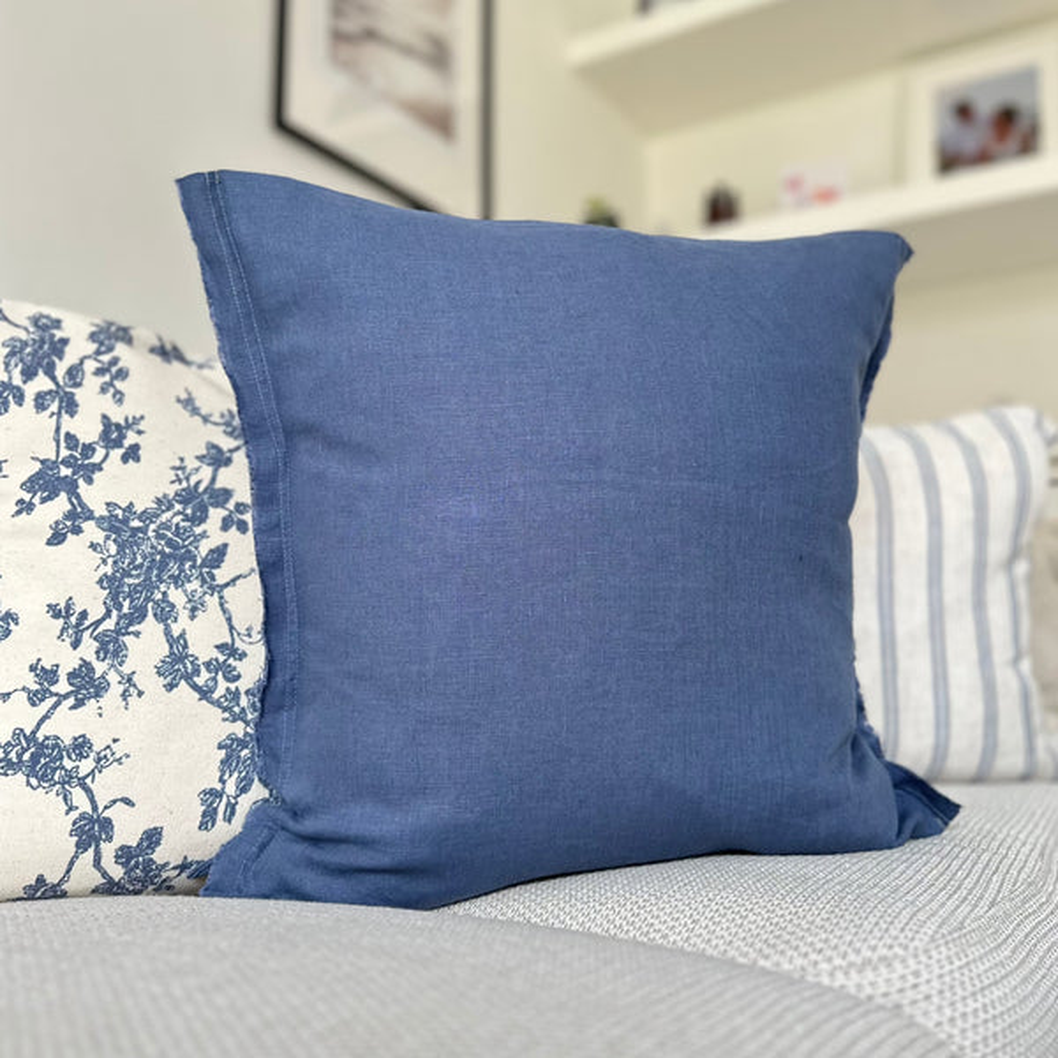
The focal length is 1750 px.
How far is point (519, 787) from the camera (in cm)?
113.8
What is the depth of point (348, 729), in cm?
115.4
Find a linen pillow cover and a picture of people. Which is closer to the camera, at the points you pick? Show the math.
Linen pillow cover: at (547, 543), depth ≈ 115.6 cm
Picture of people: at (988, 120), depth ≈ 257.2 cm
Compare the depths: 115.6 < 257.2
Answer: linen pillow cover
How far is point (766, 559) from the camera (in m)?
1.207
